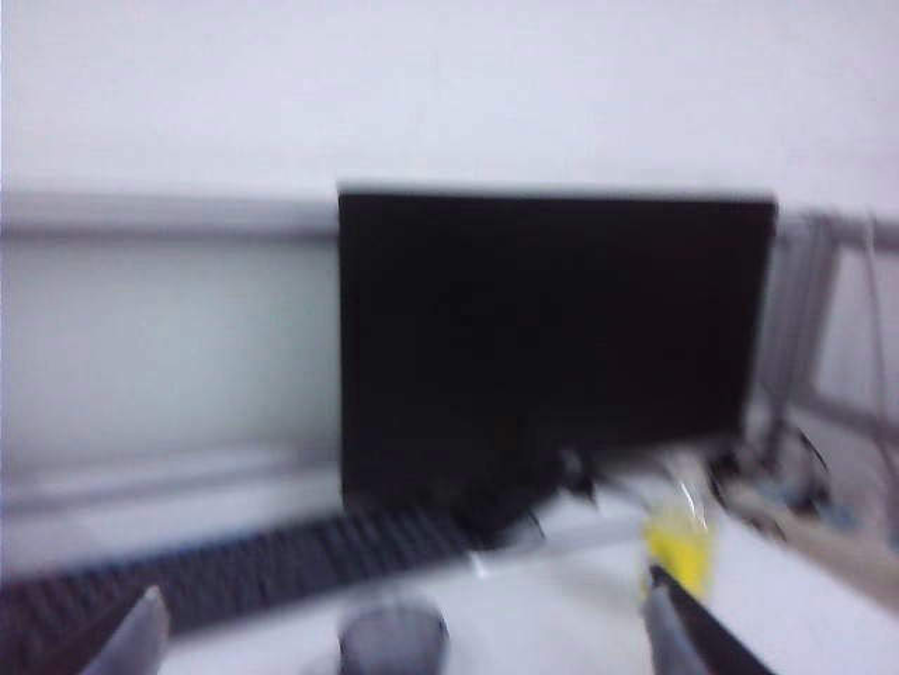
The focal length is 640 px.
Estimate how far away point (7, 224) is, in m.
0.54
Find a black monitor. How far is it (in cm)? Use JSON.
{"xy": [520, 329], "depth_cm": 66.9}
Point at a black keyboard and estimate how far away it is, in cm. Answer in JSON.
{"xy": [239, 577], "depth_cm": 62.0}
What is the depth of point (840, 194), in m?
1.00
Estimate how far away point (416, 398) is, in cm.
64.7
